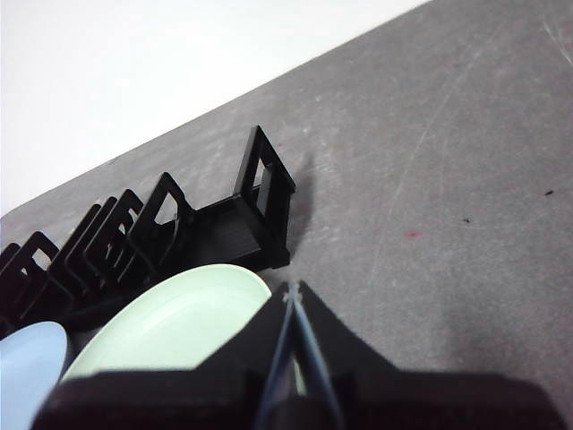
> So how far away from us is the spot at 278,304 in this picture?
around 0.109 m
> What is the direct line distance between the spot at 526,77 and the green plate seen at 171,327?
around 0.387 m
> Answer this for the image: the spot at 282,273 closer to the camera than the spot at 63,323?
yes
